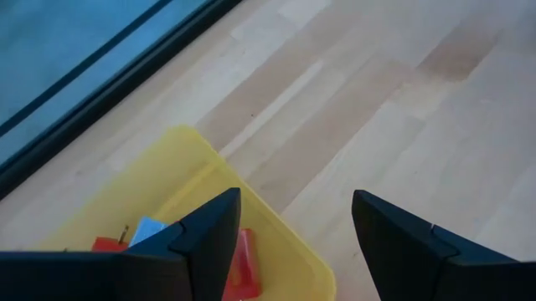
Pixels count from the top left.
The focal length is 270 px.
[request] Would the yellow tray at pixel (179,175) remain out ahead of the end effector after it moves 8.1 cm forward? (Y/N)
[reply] Y.
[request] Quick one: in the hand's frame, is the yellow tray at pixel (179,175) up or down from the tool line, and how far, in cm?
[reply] 6.6 cm down.
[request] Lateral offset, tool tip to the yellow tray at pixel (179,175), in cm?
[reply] 10.8 cm to the left.
